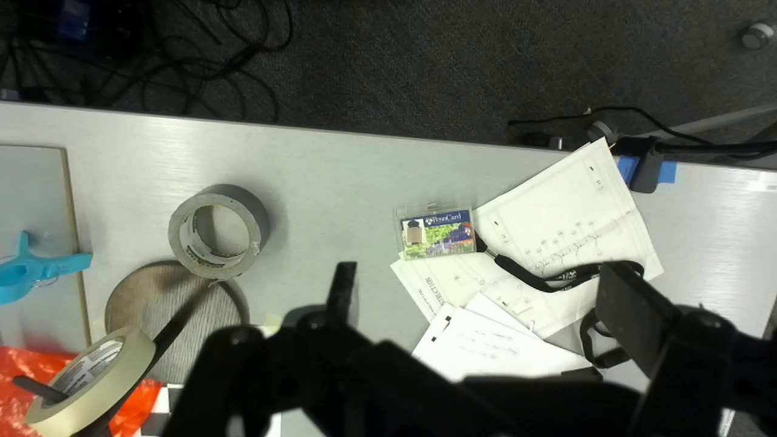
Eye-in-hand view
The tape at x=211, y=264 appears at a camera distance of 52 centimeters.
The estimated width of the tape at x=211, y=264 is 10 centimeters.
